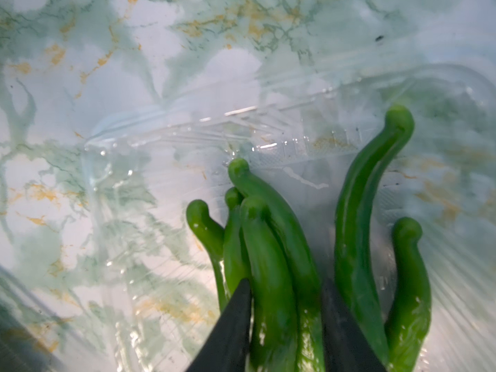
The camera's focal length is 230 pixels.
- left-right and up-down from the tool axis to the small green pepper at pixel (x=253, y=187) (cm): left by 1.2, then up by 2.5
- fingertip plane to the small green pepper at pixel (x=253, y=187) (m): 0.034
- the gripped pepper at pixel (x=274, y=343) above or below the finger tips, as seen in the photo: below
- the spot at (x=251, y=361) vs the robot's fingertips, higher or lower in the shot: lower
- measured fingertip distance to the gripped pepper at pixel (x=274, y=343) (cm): 1.8
